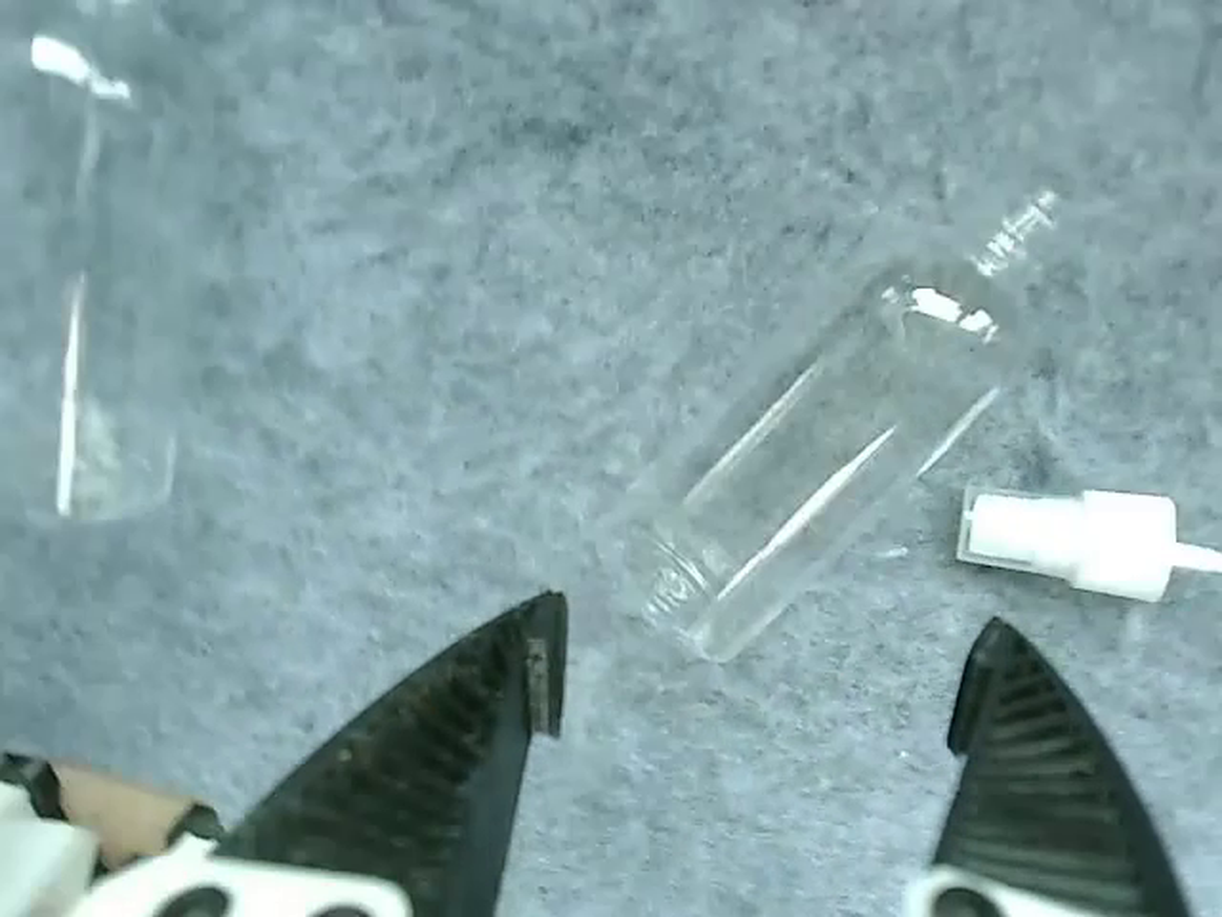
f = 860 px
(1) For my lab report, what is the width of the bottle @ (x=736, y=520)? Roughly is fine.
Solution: I'd say 4 centimetres.
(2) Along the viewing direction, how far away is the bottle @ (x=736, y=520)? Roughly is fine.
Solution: The bottle @ (x=736, y=520) sits about 21 centimetres away.
